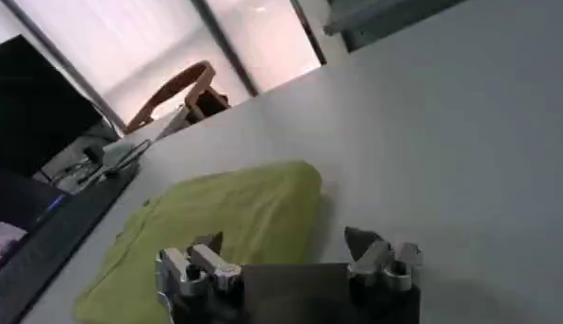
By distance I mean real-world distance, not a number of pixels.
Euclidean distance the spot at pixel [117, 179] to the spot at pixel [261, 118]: 14.6 inches
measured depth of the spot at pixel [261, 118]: 20.0 inches
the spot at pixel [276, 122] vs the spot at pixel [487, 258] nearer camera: the spot at pixel [487, 258]
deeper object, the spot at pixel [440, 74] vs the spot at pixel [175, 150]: the spot at pixel [175, 150]
